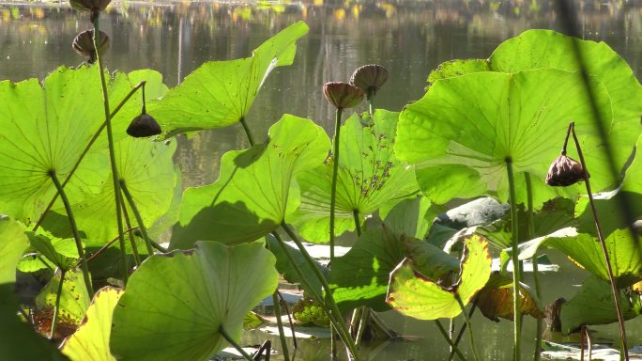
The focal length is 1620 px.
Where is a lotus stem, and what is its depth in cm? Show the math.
Location: (111, 147)
Edge pixels: (96, 11), (126, 282)
Apparent size = sqrt((126 - 96)^2 + (282 - 11)^2) = 273 px
Real size ≈ 58.6 cm
Distance from the camera = focal length * real size / apparent size = 1620 * 58.6 / 273 = 347.7 cm
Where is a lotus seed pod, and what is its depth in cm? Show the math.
Location: (343, 94)
Edge pixels: (323, 89), (362, 99)
Apparent size = sqrt((362 - 323)^2 + (99 - 89)^2) = 40 px
Real size ≈ 9.0 cm
Distance from the camera = focal length * real size / apparent size = 1620 * 9.0 / 40 = 364.5 cm
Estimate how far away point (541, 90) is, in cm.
342.2
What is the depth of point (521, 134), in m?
3.451
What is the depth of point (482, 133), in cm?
348.1
